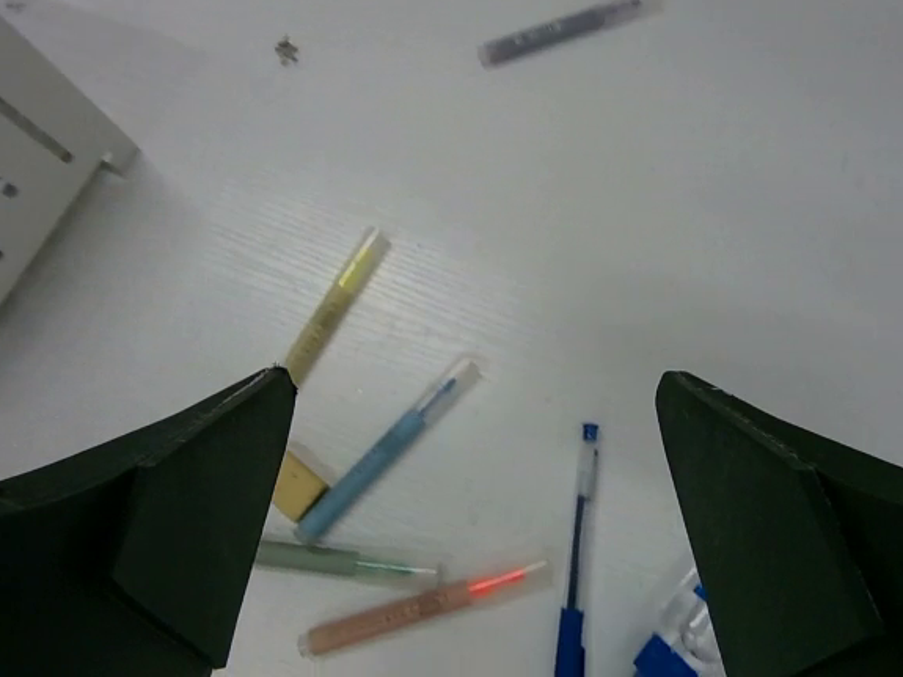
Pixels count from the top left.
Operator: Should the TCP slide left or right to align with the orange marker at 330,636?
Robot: Left.
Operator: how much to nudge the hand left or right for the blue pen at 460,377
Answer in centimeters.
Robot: 0.5 cm to the left.
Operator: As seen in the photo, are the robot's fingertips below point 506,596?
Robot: No.
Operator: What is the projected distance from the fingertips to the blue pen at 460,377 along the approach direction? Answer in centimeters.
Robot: Approximately 9.5 cm.
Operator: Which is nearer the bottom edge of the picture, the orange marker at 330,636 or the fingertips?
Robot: The orange marker at 330,636.
